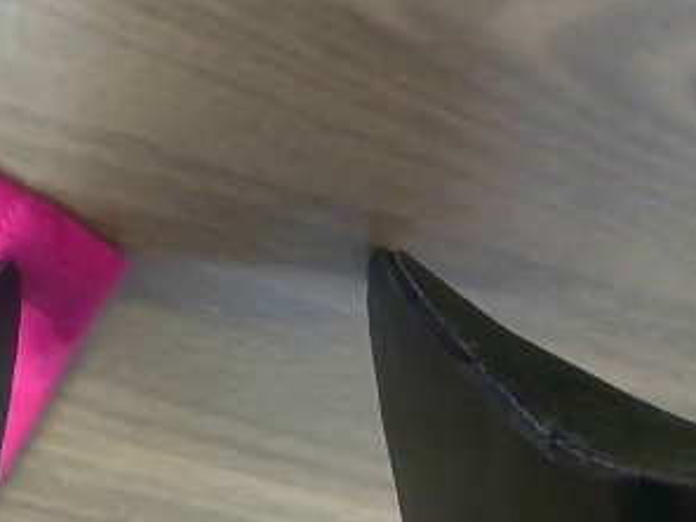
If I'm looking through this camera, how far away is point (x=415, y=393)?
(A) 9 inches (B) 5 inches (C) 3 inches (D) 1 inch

(B) 5 inches

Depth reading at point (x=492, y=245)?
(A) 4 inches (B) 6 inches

(B) 6 inches

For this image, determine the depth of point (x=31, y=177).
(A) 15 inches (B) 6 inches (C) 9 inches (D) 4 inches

(B) 6 inches

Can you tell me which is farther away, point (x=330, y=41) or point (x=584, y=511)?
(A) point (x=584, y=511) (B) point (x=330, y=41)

(B) point (x=330, y=41)

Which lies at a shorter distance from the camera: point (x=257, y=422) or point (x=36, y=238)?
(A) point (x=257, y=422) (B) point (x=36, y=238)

(B) point (x=36, y=238)

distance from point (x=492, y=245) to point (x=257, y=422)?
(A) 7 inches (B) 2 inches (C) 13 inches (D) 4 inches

(B) 2 inches

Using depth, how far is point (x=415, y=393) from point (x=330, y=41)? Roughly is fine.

2 inches

